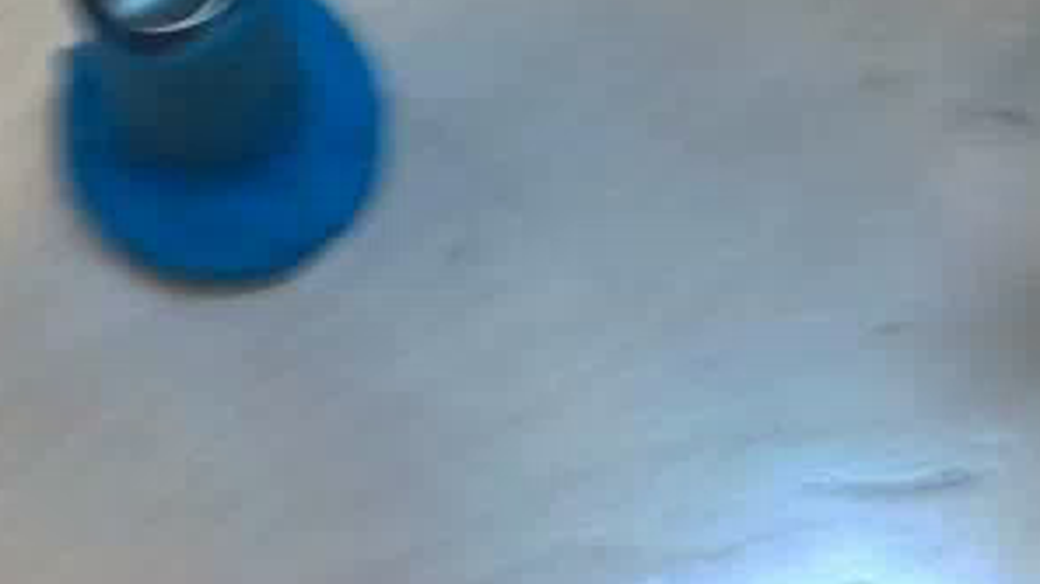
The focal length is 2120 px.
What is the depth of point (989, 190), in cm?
33.2
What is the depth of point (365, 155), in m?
0.323
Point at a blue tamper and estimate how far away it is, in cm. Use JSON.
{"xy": [222, 96], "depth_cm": 28.6}
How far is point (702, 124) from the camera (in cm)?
33.6
